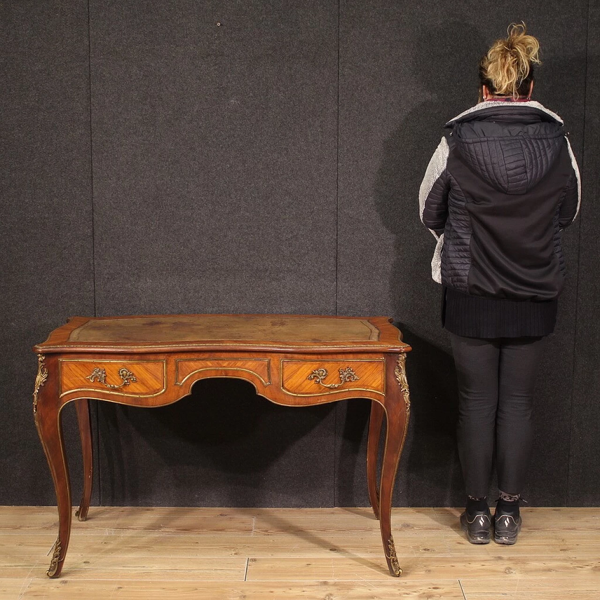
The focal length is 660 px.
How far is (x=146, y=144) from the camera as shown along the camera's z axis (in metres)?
2.56

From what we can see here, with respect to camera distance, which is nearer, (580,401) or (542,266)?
(542,266)

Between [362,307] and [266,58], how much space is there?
40.8 inches

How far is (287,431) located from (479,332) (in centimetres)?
90

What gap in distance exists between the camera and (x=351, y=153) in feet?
8.43

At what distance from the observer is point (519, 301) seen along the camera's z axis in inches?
87.3

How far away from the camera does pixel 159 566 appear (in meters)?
2.24

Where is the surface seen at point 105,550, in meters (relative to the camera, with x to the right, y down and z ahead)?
(-0.70, 0.89, 2.35)

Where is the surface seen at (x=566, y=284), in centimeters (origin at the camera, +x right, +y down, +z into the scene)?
(107, -6, 263)

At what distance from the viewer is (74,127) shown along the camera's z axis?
8.36ft

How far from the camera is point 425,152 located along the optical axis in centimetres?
257

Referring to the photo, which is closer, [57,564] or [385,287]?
[57,564]

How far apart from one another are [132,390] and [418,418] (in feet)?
3.93

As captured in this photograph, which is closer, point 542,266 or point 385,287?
point 542,266

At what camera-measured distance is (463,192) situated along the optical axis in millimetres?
2176

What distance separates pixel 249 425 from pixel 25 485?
95 cm

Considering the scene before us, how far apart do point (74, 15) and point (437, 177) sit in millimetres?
1511

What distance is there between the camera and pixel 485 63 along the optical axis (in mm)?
2158

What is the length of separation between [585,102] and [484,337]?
1057mm

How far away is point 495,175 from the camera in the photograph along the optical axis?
83.4 inches

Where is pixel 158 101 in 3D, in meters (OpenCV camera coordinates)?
(-0.55, -0.77, 2.54)
